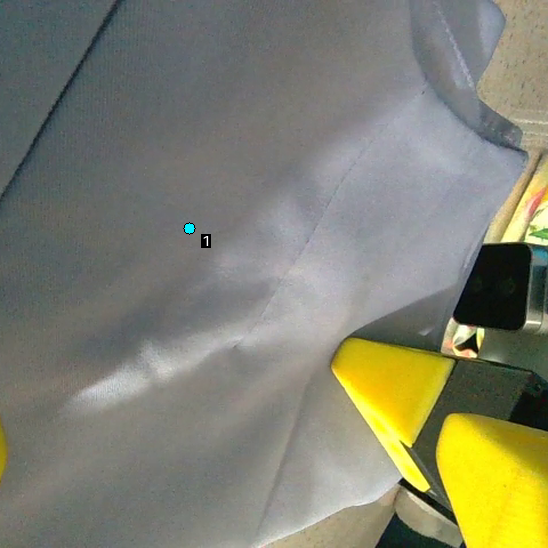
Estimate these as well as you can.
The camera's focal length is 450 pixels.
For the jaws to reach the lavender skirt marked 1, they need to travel one centimetre left, three centimetres up and four centimetres forward.
